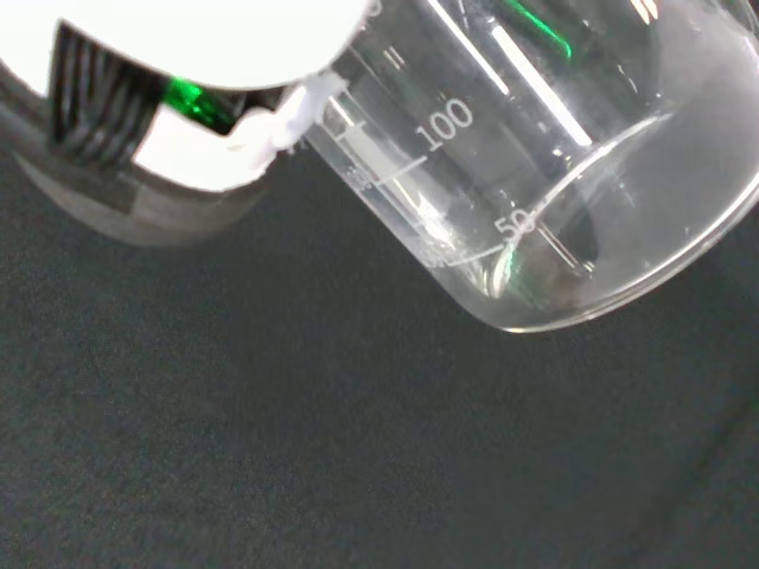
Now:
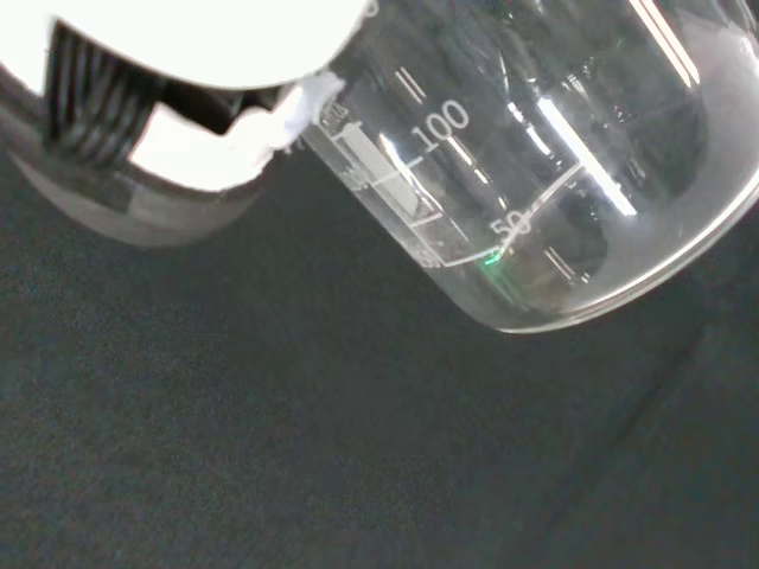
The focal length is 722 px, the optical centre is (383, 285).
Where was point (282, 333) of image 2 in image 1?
[318, 374]
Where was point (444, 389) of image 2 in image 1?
[492, 432]
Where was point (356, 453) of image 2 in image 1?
[400, 502]
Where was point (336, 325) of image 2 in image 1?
[374, 364]
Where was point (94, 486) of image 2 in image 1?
[126, 538]
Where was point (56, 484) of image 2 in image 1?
[87, 535]
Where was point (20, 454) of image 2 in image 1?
[52, 503]
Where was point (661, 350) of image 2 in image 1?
[730, 388]
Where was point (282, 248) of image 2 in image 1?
[316, 285]
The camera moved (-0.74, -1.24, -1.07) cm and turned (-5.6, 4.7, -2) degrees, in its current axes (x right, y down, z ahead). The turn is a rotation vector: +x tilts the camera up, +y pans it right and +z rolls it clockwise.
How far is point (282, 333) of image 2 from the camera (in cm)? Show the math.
Same point in image 1: (318, 374)
Lens distortion: small
With the camera's turn undone = (318, 374) rotated by (5.6, -4.7, 2) degrees = (256, 300)
Parallax in y = 300 - 333 = -33 px
Pixels from centre = 300 - 285 = 15 px
Depth = (focal length * move down - pixels from centre * move ahead) / parallax = (722 * (-1.24) - 15 * (-1.07)) / (-33) = (-895.28 - (-16.05)) / (-33) = -879.23 / (-33) = 26.6 cm
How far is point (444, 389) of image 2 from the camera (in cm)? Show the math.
Same point in image 1: (492, 432)
Lens distortion: small
With the camera's turn undone = (492, 432) rotated by (5.6, -4.7, 2) degrees = (427, 361)
Parallax in y = 361 - 389 = -28 px
Pixels from centre = 361 - 285 = 76 px
Depth = (focal length * move down - pixels from centre * move ahead) / parallax = (722 * (-1.24) - 76 * (-1.07)) / (-28) = (-895.28 - (-81.32)) / (-28) = -813.96 / (-28) = 29.1 cm
